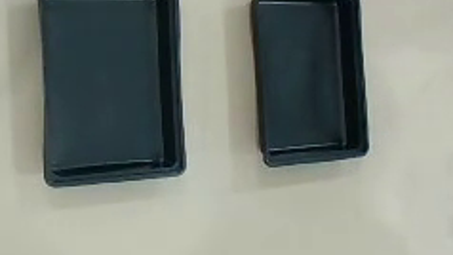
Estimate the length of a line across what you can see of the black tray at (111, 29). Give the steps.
Physical span ≈ 12.8 cm
Opposite edges: (44, 82), (177, 77)
Apparent span = √((177 - 44)² + (82 - 77)²) = 133 px
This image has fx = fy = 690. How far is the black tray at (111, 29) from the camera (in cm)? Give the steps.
Distance from the camera = focal length · physical span / apparent span = 690 · 12.8 / 133 = 66.4 cm
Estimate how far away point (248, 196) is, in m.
0.728
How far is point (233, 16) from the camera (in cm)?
70.5
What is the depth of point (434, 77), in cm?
83.2
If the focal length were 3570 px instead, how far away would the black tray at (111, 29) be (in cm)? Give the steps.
Distance from the camera = focal length · physical span / apparent span = 3570 · 12.8 / 133 = 343.6 cm
